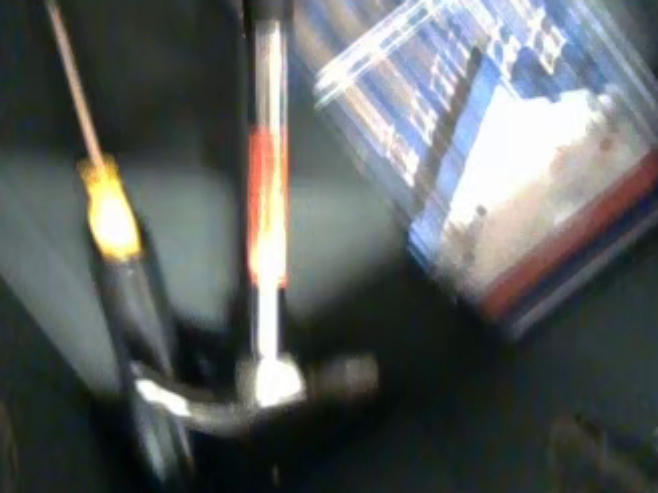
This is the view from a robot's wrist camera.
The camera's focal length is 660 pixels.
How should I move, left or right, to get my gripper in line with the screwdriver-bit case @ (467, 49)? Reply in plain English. From what I can see, right.
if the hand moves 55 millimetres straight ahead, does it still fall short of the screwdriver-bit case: Yes.
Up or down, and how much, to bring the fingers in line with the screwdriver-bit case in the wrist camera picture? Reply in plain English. Approximately 32 millimetres up.
